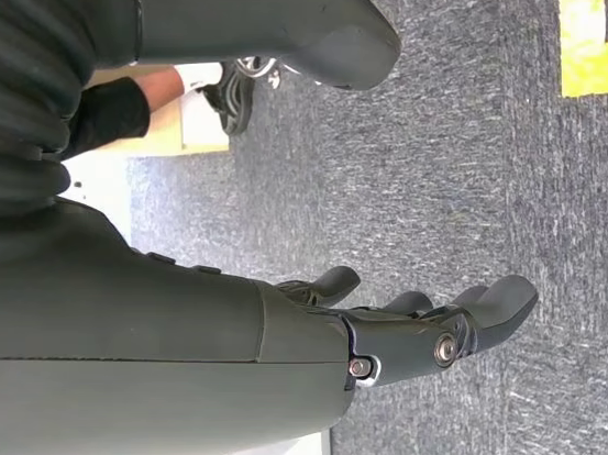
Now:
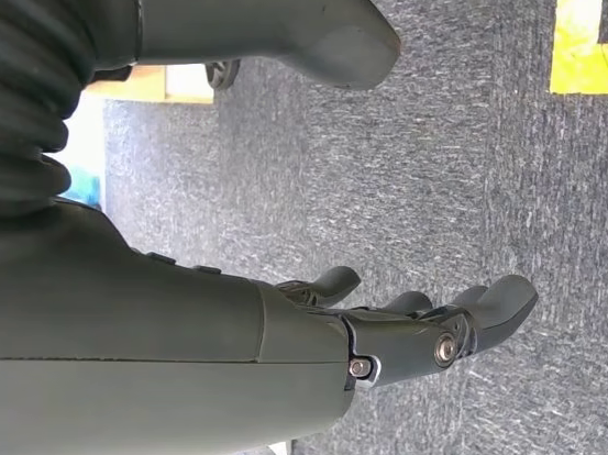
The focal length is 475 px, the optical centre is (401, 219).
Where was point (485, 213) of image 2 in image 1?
[509, 227]
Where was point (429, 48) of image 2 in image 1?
[436, 69]
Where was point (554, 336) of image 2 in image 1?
[596, 347]
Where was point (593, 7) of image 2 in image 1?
[596, 7]
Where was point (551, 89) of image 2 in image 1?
[563, 93]
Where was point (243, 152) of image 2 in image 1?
[261, 193]
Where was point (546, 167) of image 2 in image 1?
[568, 172]
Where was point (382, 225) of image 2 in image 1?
[405, 251]
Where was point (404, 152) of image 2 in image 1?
[420, 174]
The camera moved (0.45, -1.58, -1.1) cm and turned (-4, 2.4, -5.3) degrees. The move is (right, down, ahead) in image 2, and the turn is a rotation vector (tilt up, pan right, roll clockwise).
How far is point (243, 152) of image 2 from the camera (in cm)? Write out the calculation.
Same point in image 1: (261, 193)
Lens distortion: small
Without the rotation = (261, 193) rotated by (4, -2.4, 5.3) degrees = (243, 145)
Parallax in y = 145 − 152 = -7 px, too small to triangulate
Estimated depth ≈ 139.2 cm
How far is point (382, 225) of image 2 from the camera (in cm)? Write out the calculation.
Same point in image 1: (405, 251)
Lens distortion: small
Without the rotation = (405, 251) rotated by (4, -2.4, 5.3) degrees = (384, 217)
Parallax in y = 217 − 225 = -8 px, too small to triangulate
Estimated depth ≈ 92.8 cm
